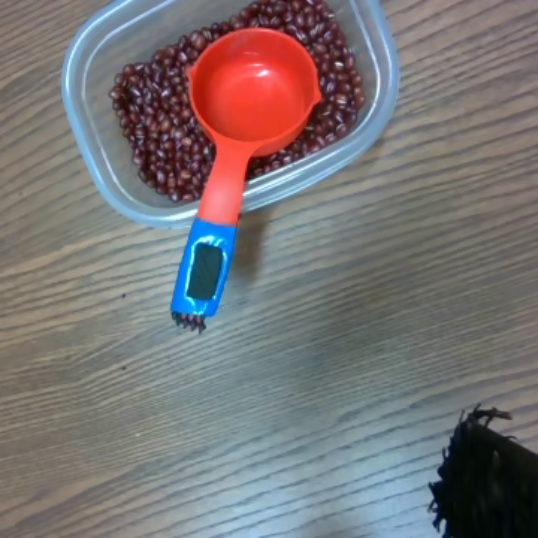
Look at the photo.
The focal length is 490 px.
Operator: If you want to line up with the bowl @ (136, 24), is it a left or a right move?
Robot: left
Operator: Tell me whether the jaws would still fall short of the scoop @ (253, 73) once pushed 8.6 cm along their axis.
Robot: yep
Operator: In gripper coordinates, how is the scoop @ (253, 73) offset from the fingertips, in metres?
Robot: 0.020 m right, 0.057 m up and 0.216 m forward
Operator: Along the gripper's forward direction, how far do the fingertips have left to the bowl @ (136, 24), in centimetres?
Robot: approx. 20.7 cm
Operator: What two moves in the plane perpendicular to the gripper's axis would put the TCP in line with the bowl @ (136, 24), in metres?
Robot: 0.041 m left and 0.082 m up
